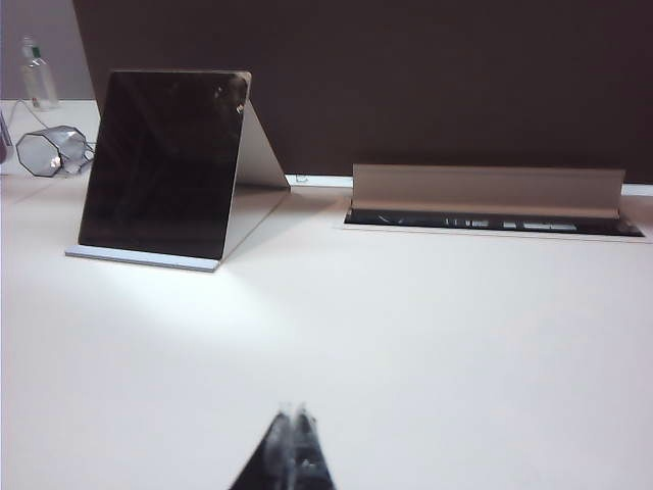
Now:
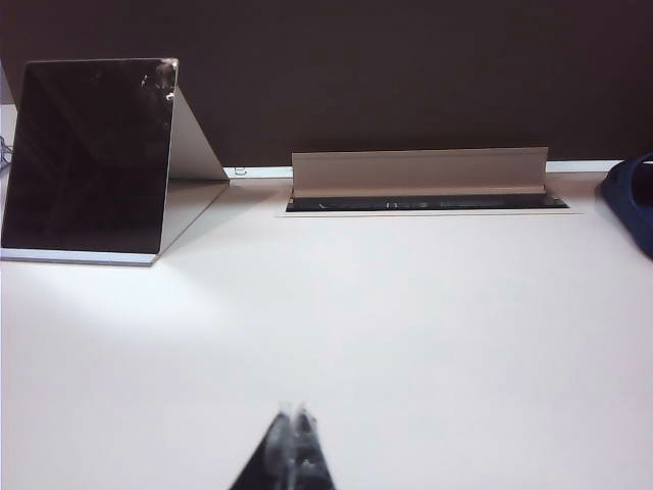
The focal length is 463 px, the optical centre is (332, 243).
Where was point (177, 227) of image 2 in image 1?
[239, 233]
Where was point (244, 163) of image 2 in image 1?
[306, 171]
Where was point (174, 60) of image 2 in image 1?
[247, 74]
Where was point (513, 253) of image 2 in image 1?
[581, 284]
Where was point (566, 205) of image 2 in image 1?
[641, 233]
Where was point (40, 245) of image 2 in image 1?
[114, 244]
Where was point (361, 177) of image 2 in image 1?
[422, 191]
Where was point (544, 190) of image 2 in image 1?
[618, 215]
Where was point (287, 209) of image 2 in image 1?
[345, 221]
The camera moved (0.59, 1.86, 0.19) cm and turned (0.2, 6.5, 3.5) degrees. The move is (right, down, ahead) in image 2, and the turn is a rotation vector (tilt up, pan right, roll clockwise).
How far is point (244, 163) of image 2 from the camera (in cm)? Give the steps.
Same point in image 1: (306, 171)
Lens distortion: small
With the camera's turn undone = (306, 171) rotated by (-0.2, -6.5, -3.5) degrees = (248, 175)
Disparity in y = 175 − 163 = 12 px
Pixels from centre = 175 − 243 = -68 px
Depth = (focal length × move down − pixels from centre × move ahead) / disparity = (463 × 1.86 − (-68) × 0.19) / 12 = (861.18 − (-12.92)) / 12 = 874.1 / 12 = 72.8 cm
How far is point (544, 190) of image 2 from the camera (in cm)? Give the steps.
Same point in image 1: (618, 215)
Lens distortion: small
With the camera's turn undone = (618, 215) rotated by (-0.2, -6.5, -3.5) degrees = (548, 203)
Disparity in y = 203 − 190 = 13 px
Pixels from centre = 203 − 243 = -40 px
Depth = (focal length × move down − pixels from centre × move ahead) / disparity = (463 × 1.86 − (-40) × 0.19) / 13 = (861.18 − (-7.6)) / 13 = 868.78 / 13 = 66.8 cm
